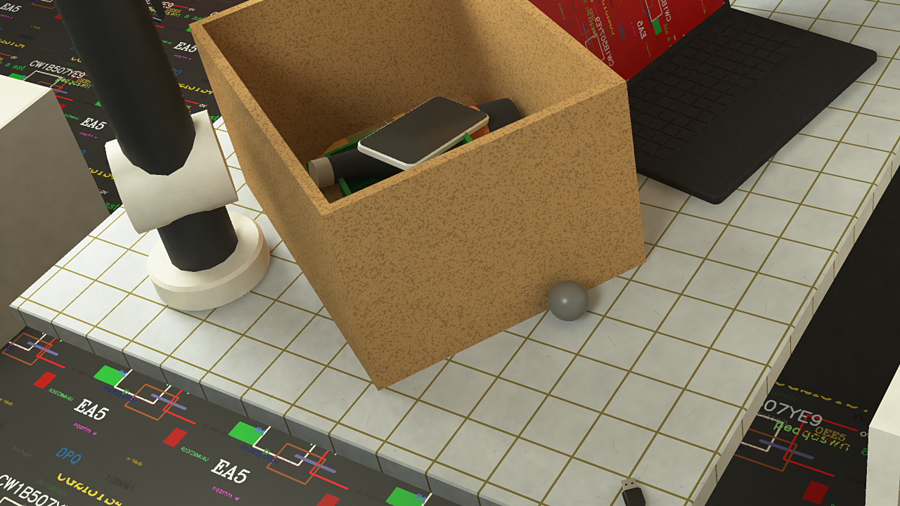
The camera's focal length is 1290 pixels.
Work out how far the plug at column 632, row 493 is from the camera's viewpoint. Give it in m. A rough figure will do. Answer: 1.1
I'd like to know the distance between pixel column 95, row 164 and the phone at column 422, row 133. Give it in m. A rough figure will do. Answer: 1.9
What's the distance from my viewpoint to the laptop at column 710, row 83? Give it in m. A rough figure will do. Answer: 1.5
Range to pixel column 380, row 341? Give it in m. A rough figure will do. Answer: 1.2
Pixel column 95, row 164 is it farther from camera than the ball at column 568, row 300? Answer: Yes
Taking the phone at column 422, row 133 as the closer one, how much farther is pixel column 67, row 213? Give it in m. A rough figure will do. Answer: 1.3
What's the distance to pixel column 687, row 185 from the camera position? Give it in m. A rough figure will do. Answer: 1.4
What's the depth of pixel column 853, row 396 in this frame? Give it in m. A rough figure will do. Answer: 2.1
